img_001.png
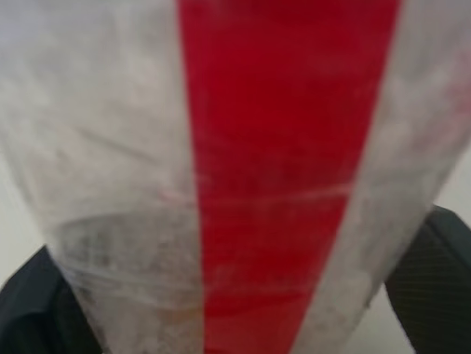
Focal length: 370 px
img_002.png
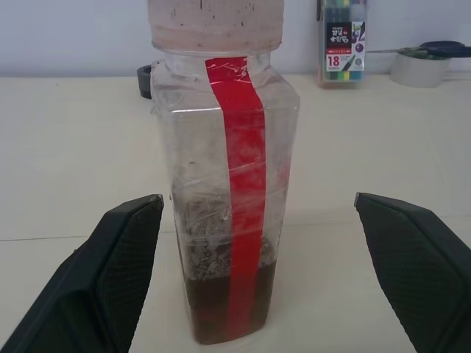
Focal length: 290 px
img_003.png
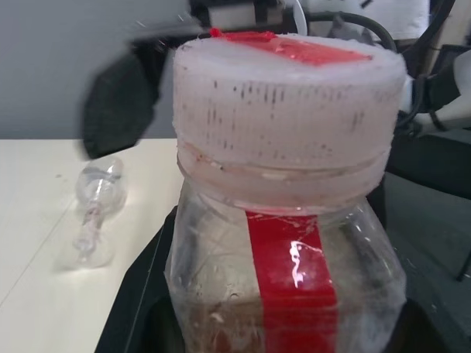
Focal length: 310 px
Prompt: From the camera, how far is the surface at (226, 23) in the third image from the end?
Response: The distance between the lens and the surface at (226, 23) in the third image from the end is 0.068m.

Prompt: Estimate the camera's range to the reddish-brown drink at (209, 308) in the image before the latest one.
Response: Looking through the camera, the reddish-brown drink at (209, 308) in the image before the latest one is about 0.131m away.

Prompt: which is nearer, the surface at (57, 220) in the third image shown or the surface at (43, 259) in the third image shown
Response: Of the surface at (57, 220) in the third image shown and the surface at (43, 259) in the third image shown, the one in front from the camera's view is the surface at (43, 259) in the third image shown.

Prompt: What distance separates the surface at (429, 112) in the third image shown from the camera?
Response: The camera is separated from the surface at (429, 112) in the third image shown by 0.317m.

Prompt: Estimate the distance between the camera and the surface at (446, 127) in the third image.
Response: Seen from the camera, the surface at (446, 127) in the third image lies at a depth of 0.319m.

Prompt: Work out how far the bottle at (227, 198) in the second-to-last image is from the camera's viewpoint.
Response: From where the picture was taken, the bottle at (227, 198) in the second-to-last image is about 0.099m away.

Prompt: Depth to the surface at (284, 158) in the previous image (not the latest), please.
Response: The distance between the lens and the surface at (284, 158) in the previous image (not the latest) is 0.097m.

